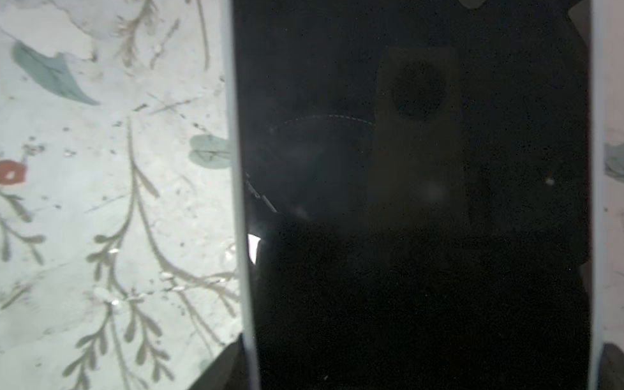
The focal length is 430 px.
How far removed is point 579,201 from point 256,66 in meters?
0.069

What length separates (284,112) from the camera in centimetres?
8.8

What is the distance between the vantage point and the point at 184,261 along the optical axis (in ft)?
0.500

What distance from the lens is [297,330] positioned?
0.096 m

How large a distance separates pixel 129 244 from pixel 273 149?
0.084 metres

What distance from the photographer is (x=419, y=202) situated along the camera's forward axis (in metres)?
0.085

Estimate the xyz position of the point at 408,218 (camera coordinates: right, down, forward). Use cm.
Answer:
(2.0, 0.4, 8.6)

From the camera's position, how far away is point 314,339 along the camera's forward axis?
0.313ft

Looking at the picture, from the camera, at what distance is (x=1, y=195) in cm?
16.5

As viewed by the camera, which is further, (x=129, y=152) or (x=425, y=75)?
(x=129, y=152)

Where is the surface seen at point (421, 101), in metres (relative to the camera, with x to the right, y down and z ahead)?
(0.021, -0.017, 0.081)

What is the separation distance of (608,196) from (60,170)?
0.566 ft

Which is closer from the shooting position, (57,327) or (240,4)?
(240,4)

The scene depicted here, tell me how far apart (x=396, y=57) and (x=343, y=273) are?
0.138 ft

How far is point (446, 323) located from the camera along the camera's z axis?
0.289 ft

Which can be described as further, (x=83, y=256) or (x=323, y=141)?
(x=83, y=256)

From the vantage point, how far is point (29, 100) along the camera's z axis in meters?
0.160
